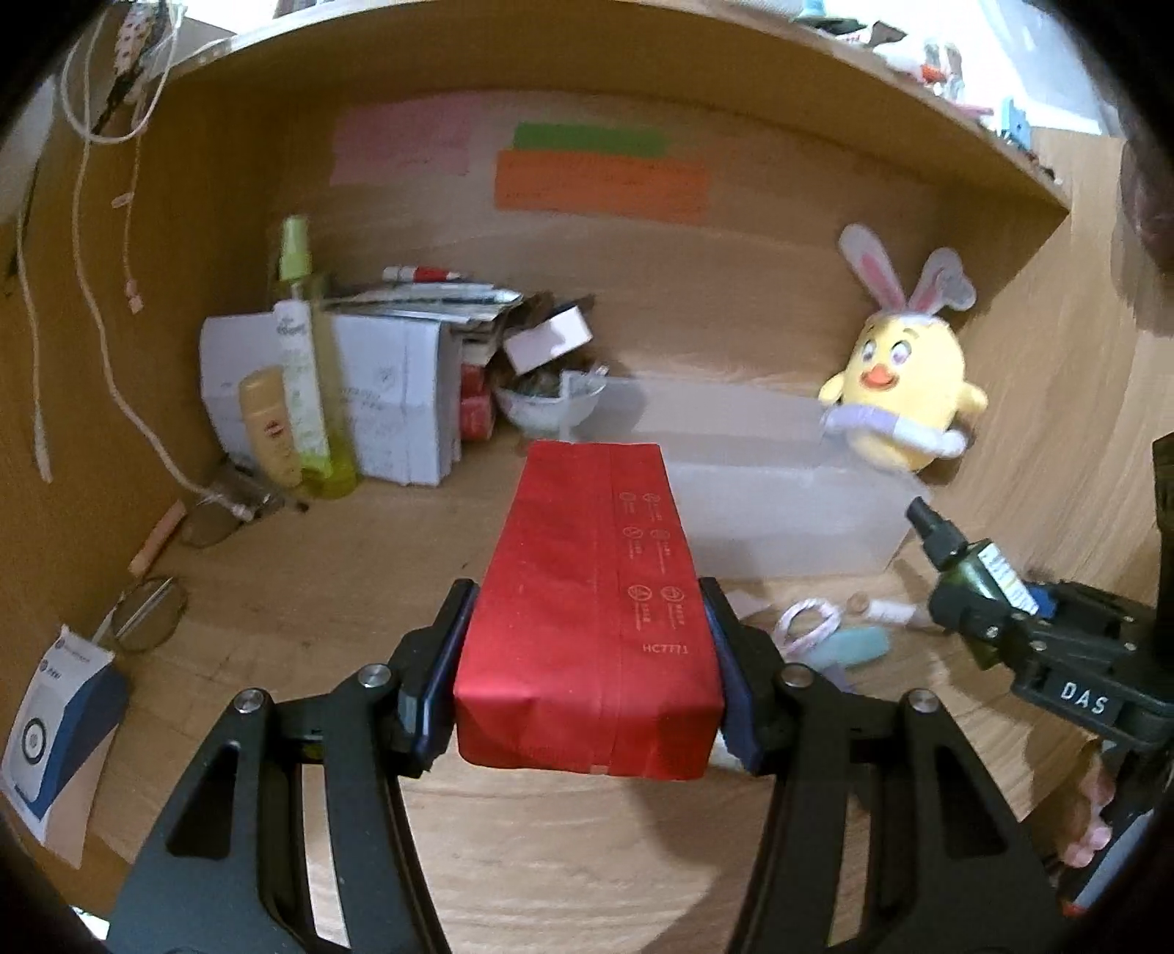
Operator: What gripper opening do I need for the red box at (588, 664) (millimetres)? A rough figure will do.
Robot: It's about 53mm across.
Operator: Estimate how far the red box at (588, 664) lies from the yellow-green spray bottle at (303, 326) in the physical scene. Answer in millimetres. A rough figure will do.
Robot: 291mm or so.
